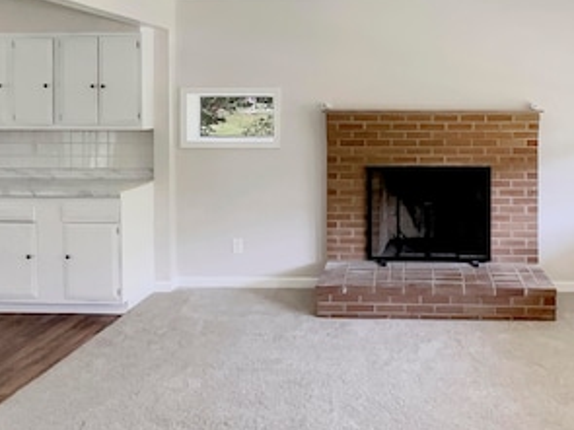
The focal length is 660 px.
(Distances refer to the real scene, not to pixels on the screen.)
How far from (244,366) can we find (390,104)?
7.83 feet

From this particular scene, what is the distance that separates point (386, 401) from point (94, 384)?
1548 millimetres

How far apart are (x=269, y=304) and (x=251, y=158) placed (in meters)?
1.19

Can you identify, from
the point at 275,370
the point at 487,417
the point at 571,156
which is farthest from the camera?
the point at 571,156

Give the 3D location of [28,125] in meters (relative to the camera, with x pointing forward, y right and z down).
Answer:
(5.33, -1.91, -0.69)

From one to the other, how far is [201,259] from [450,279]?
2.06m

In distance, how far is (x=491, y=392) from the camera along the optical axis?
10.7 feet

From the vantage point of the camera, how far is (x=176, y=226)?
554 cm

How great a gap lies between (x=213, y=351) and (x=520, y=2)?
339 centimetres

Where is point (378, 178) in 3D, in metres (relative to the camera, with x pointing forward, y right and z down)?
(5.11, 0.73, -0.29)

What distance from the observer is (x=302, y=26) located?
5.17 metres

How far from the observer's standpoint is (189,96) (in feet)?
17.8

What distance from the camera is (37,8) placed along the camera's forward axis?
527 centimetres

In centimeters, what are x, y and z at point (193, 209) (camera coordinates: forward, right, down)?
(551, -72, -5)

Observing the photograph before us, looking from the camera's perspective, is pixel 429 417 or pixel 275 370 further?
pixel 275 370

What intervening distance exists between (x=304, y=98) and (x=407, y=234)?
4.44ft

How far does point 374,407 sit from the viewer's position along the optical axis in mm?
3176

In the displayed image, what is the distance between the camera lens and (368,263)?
510cm

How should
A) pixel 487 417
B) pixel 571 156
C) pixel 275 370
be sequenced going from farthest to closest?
pixel 571 156 > pixel 275 370 > pixel 487 417

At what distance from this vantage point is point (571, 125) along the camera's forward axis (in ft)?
15.9

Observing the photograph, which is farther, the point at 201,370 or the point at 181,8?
the point at 181,8

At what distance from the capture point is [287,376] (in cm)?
363

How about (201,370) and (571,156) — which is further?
(571,156)
